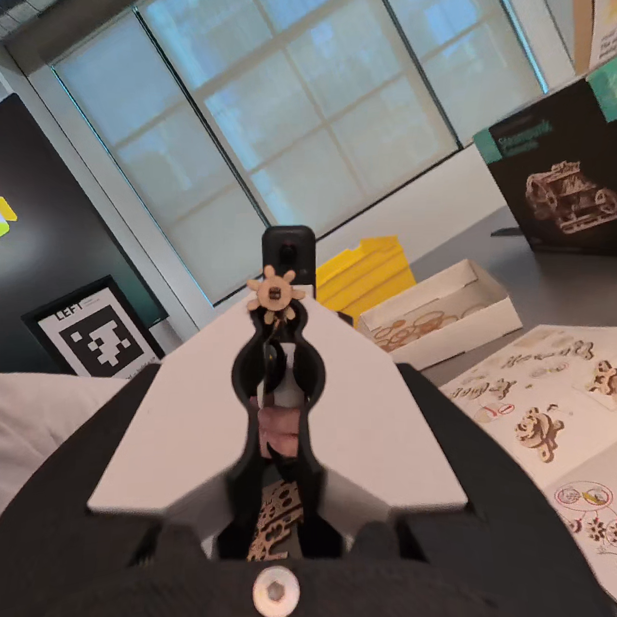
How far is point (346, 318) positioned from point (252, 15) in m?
3.295

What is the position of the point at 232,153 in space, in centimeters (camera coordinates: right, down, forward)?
(-57.8, -115.2, 294.4)

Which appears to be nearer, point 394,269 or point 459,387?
point 459,387

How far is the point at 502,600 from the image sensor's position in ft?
0.175

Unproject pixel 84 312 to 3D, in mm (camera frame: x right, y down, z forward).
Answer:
(-537, 12, 899)

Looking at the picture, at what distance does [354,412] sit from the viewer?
81mm

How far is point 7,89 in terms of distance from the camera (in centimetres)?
235.6

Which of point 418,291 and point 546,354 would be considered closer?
point 546,354

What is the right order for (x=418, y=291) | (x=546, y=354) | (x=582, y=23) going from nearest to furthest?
1. (x=546, y=354)
2. (x=582, y=23)
3. (x=418, y=291)

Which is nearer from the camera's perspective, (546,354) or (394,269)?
(546,354)

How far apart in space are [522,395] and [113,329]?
3.032 ft

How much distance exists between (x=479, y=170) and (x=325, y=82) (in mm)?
1317

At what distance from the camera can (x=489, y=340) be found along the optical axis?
398 mm

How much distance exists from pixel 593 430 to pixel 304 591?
25.1cm

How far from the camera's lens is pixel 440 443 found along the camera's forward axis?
0.248ft

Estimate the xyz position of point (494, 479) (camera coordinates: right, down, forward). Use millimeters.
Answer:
(32, 30, 70)

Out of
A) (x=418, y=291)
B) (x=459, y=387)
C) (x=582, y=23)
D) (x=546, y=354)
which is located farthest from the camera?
(x=418, y=291)

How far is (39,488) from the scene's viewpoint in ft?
0.208

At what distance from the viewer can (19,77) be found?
8.326ft

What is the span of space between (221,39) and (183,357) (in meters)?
3.399

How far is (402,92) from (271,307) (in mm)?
3351

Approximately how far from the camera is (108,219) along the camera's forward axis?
8.919 feet

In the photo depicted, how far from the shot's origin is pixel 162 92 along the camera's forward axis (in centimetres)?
283.3
